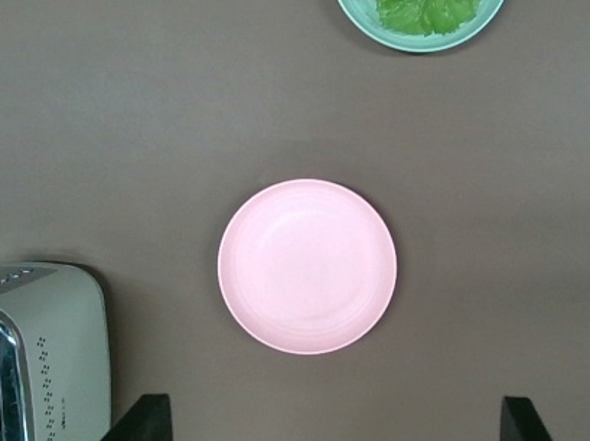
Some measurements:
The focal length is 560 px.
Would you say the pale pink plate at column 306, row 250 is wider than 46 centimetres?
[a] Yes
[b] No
[b] No
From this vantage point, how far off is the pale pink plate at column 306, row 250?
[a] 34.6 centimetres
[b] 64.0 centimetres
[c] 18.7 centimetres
[b] 64.0 centimetres
